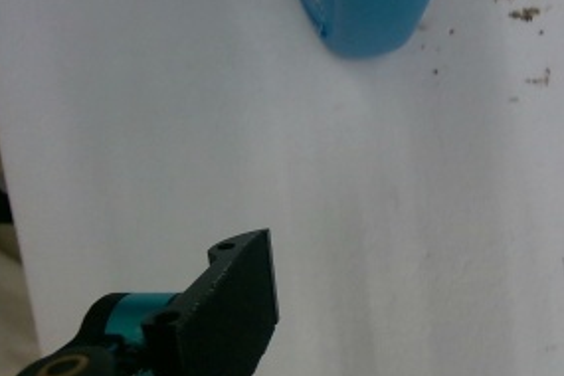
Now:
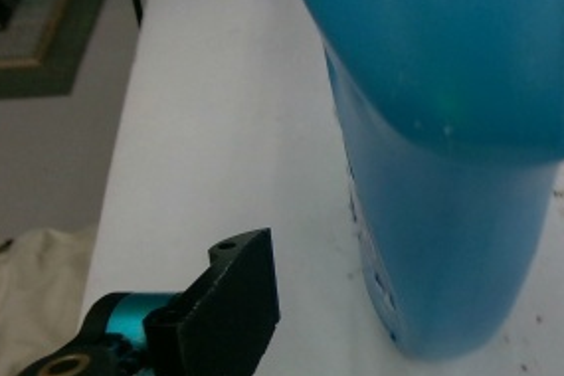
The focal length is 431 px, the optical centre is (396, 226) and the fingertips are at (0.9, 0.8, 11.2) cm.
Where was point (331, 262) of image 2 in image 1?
out of view
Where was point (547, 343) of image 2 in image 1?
[455, 52]
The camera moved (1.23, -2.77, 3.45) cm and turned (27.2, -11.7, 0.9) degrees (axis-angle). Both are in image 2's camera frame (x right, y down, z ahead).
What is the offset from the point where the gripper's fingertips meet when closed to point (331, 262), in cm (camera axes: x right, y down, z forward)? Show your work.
Same point in image 1: out of view, so can't triangulate
Estimated depth ≈ 19.6 cm
Right of the camera = (x - centre x) · depth / focal length = (331 - 396) · 19.6 / 431 = -3.0 cm
Down from the camera = (y - centre y) · depth / focal length = (262 - 226) · 19.6 / 431 = 1.6 cm
Offset = (right, down, depth) - fingertips = (-3.0, 1.6, 19.6) - (0.9, 0.8, 11.2) = (-3.9, 0.8, 8.4) cm
Is that point where the fingertips would close? no
